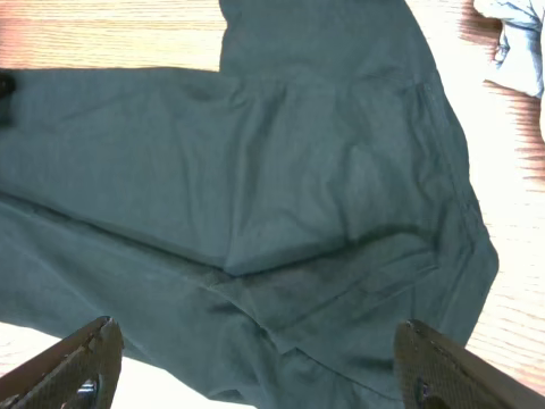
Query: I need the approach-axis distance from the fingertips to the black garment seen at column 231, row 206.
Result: 252 millimetres forward.
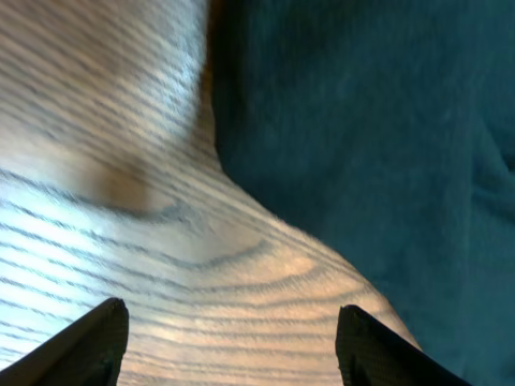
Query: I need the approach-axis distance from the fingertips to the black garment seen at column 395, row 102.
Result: 53 millimetres forward.
